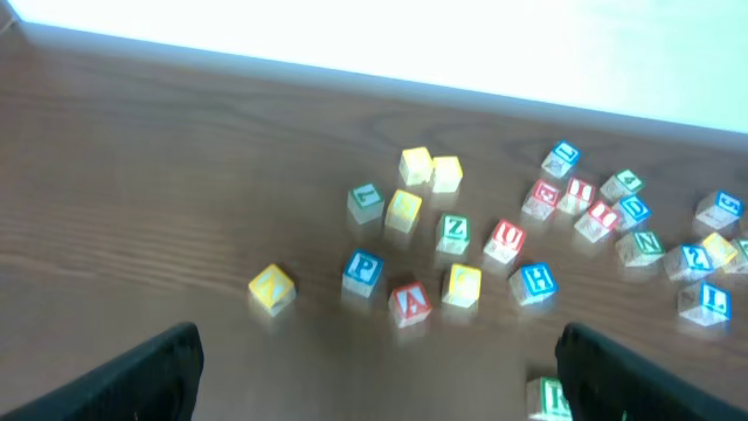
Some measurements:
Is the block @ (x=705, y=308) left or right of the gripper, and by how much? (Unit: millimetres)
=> 330 millimeters right
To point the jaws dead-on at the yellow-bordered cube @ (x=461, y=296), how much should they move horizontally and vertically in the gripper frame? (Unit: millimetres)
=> 80 millimeters right, then 159 millimeters down
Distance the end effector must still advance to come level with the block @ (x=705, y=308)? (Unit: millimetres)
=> 226 millimeters
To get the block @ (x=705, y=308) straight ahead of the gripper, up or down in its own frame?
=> down
